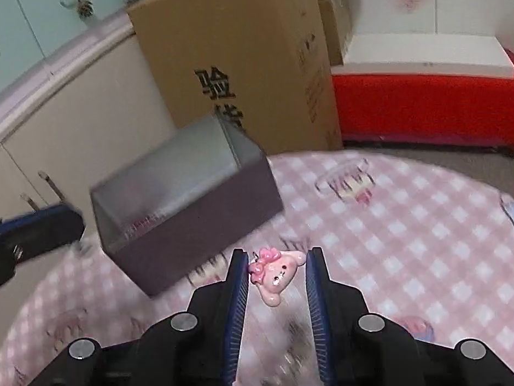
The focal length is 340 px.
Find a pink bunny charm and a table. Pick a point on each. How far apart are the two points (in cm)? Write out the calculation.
Pink bunny charm: at (277, 281), depth: about 11.9 cm
Table: at (441, 246), depth: about 22.8 cm
Difference across the image: about 12.3 cm
Depth difference = 22.8 - 11.9 = 10.9 cm
Straight-line distance = sqrt(difference across the image^2 + depth difference^2) = sqrt(12.3^2 + 10.9^2) = 16.4 cm
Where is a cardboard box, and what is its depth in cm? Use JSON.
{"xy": [244, 54], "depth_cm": 79.3}
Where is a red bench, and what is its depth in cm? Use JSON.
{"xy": [430, 98], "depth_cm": 107.8}
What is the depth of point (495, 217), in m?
0.231
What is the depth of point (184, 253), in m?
0.251
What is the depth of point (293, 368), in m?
0.191
